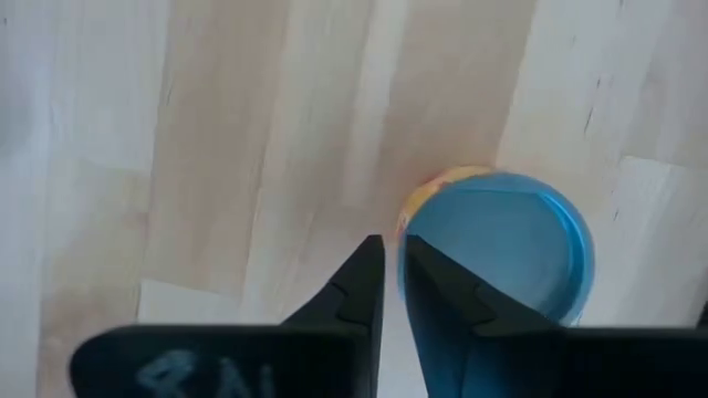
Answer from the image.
camera-to-spot at pixel 189,95 distance - 14.8 centimetres
measured depth of the small can at pixel 503,237 - 12.7 centimetres
the spot at pixel 607,374 depth (from camera) - 3.4 centimetres
